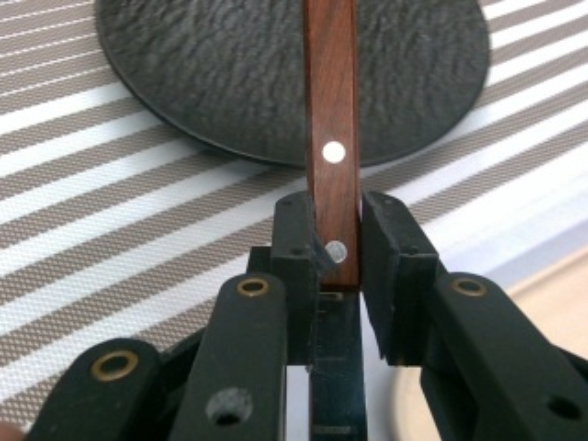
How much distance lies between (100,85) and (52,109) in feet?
0.084

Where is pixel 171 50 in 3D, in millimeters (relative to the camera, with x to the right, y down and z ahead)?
(-61, -86, 200)

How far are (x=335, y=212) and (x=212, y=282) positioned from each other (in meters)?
0.087

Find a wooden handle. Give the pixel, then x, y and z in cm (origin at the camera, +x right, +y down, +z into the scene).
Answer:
[329, 138], at (0.9, -2.0, 9.8)

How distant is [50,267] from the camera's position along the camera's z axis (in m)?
0.162

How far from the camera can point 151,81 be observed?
0.182 metres

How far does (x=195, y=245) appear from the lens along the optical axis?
173 mm

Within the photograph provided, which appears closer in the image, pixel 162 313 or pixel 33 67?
pixel 162 313

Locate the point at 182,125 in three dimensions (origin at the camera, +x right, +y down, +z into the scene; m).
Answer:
(-0.047, -0.040, 0.170)

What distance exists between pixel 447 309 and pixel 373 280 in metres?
0.021

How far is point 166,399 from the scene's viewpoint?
6.3 centimetres

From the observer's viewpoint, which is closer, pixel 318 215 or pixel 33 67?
pixel 318 215

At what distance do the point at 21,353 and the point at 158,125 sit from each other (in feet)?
0.372

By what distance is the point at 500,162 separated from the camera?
212 millimetres

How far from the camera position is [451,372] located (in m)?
0.069

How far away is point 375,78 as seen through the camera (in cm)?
21.3

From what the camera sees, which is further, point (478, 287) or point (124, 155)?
point (124, 155)

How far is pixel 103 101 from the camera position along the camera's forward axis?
0.651ft
